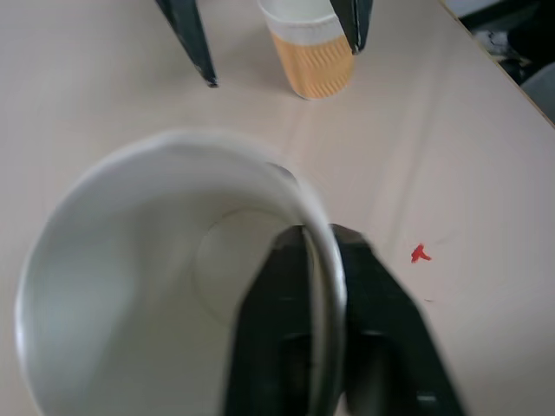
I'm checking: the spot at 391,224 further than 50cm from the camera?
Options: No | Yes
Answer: No
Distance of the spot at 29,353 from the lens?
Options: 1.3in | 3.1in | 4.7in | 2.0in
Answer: 3.1in
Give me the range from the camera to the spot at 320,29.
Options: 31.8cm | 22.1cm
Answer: 22.1cm
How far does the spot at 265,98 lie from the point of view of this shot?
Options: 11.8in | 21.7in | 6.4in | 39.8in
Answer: 11.8in
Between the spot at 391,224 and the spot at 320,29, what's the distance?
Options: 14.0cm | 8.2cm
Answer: 14.0cm
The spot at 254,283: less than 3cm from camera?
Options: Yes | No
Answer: No
